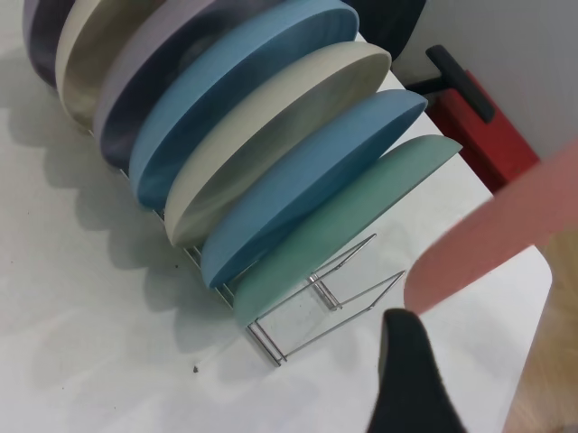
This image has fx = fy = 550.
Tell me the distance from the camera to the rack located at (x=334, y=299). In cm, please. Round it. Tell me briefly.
That's 47 centimetres.
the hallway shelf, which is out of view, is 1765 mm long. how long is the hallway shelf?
1765 mm
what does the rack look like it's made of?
metal wire
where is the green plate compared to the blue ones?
the green plate is in the rack next to a blue plate.
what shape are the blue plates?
round and shallow
